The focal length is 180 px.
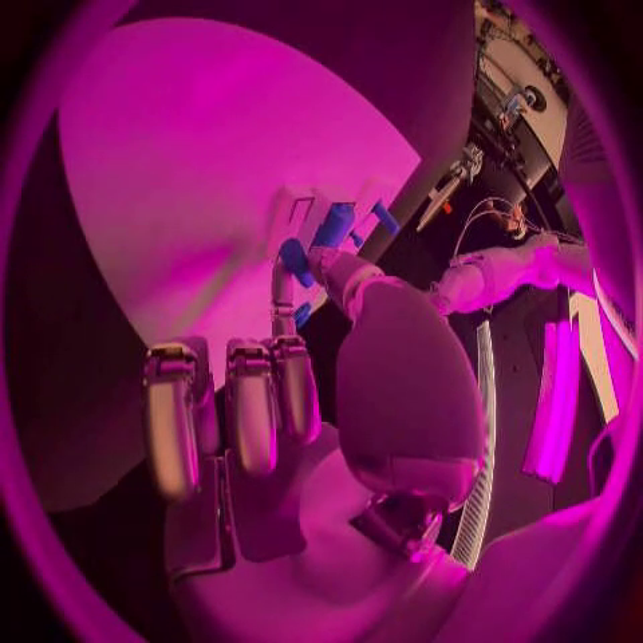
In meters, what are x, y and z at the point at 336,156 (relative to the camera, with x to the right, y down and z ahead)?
(0.016, -0.103, 0.117)

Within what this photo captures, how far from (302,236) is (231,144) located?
0.283 feet

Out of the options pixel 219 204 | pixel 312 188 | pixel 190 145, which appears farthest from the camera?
pixel 312 188

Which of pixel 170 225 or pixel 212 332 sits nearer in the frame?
pixel 170 225

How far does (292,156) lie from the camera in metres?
0.093

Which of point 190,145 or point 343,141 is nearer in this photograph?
point 190,145

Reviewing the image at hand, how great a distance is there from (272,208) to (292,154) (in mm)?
34

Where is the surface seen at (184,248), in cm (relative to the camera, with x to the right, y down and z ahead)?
(-7.6, -3.3, 8.4)

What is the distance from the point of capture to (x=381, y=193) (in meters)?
0.221

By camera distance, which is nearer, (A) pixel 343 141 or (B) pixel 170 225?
(B) pixel 170 225

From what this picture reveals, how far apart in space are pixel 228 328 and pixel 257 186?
13.8cm

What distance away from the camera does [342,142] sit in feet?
0.358

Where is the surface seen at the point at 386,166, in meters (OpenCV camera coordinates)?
(0.085, -0.150, 0.177)

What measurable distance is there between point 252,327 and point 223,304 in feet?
0.313

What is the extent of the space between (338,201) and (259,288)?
0.348ft

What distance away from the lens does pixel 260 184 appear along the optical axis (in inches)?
3.68

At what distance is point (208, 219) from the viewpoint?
0.084 m

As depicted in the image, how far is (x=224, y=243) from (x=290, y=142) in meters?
0.066

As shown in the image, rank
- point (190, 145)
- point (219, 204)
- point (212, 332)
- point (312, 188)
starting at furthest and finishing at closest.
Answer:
1. point (212, 332)
2. point (312, 188)
3. point (219, 204)
4. point (190, 145)

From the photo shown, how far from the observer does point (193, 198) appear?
0.225 feet

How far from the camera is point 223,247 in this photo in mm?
107

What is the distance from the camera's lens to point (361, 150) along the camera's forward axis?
0.128 meters

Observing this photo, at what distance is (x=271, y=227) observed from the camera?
12.9 centimetres
